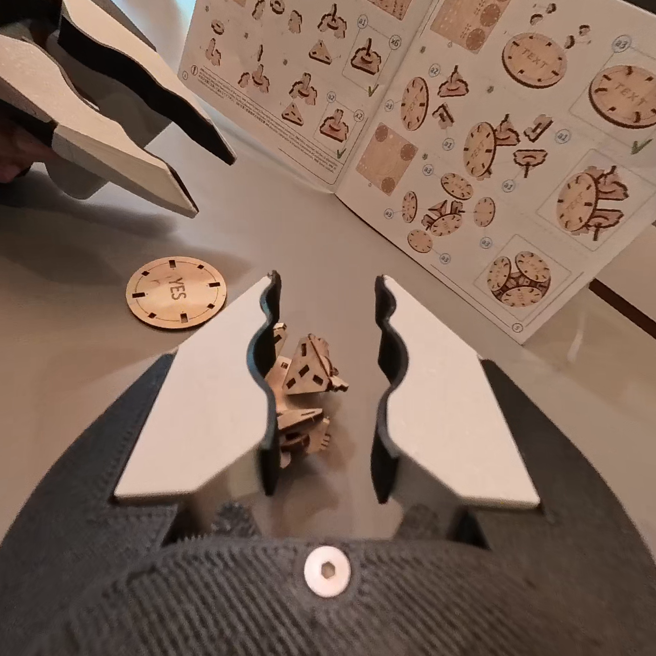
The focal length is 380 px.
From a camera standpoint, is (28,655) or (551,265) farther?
(551,265)

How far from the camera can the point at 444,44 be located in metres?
0.225

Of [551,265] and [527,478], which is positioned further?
[551,265]

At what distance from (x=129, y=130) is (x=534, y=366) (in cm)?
28.7

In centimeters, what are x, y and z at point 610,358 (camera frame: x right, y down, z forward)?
(19.7, 2.1, 26.1)

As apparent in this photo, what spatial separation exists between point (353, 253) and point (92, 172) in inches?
6.30

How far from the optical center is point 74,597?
53mm

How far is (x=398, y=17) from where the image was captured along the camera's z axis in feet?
0.757

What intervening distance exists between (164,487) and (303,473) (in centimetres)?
11.7

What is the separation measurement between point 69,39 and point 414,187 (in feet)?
0.680

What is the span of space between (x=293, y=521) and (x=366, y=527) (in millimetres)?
32

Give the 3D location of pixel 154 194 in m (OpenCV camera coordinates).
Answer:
(-0.082, -0.064, 0.177)

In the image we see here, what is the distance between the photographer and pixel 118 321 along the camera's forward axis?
198 mm

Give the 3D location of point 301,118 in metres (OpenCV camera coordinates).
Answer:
(-0.020, -0.163, 0.286)

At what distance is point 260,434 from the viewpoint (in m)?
0.074

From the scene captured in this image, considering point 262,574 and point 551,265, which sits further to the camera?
point 551,265

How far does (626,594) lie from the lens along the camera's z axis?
0.053m

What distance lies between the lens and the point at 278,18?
0.264 m

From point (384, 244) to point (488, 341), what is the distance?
0.329ft

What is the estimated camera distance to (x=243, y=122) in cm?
30.9

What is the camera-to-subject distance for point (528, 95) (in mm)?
210
